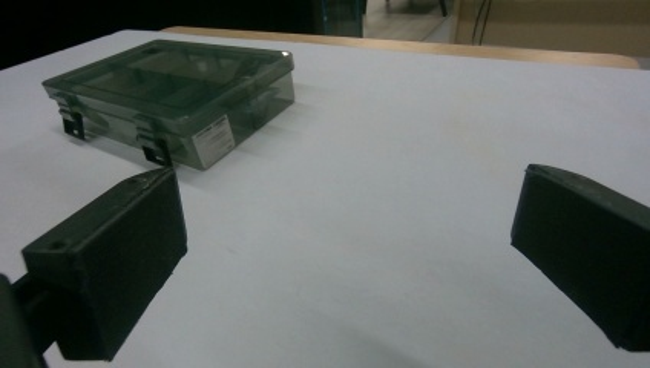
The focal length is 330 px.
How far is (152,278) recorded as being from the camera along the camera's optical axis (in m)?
0.073

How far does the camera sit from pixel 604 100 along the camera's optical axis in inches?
10.65

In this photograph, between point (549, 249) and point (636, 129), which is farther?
point (636, 129)

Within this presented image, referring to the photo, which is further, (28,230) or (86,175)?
(86,175)

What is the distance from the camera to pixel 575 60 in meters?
0.379

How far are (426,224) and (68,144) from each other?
1.061ft

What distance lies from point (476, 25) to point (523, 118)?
1.327m

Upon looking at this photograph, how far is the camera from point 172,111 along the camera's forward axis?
236 mm

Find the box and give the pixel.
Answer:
[173,86]

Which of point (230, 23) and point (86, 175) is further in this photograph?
point (230, 23)

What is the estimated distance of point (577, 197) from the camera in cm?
7.1

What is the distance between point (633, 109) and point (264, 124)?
0.973 ft

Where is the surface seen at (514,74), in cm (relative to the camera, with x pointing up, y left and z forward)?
(10.8, -18.8, 32.8)

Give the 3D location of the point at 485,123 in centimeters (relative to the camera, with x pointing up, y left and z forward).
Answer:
(4.8, -12.8, 26.4)

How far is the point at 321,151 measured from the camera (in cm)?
26.0

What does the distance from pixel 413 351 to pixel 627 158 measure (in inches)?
7.72

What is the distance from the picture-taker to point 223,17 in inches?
53.74

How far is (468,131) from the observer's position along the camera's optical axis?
25.9 cm
